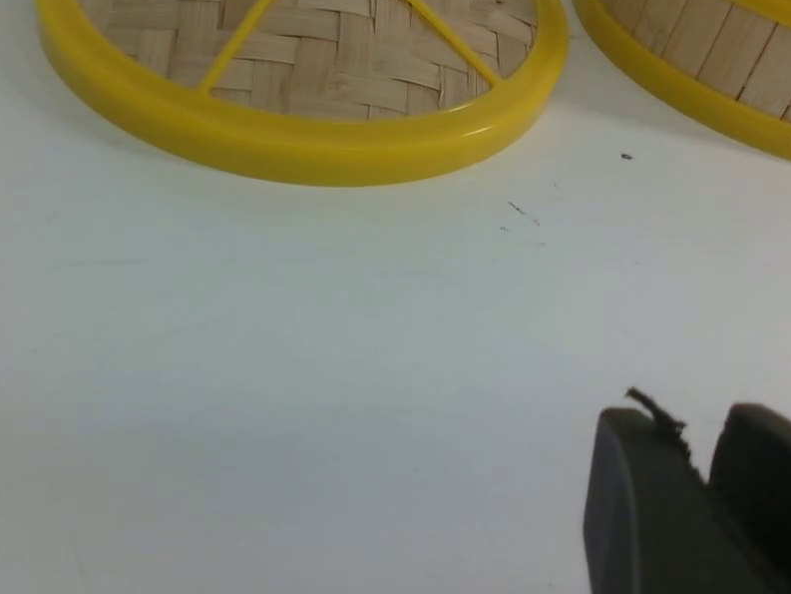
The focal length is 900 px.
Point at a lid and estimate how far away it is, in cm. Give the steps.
Position in the image: (312, 1)
Edge pixels: (72, 24), (564, 33)
Size in the image = √((564 − 72)² + (33 − 24)²) = 492 px
True size ≈ 19.9 cm
Depth = focal length × true size ÷ size in the image = 900 × 19.9 ÷ 492 = 36.4 cm
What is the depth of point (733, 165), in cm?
35.8
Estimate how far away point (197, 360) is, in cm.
25.4
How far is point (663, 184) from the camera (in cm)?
34.3
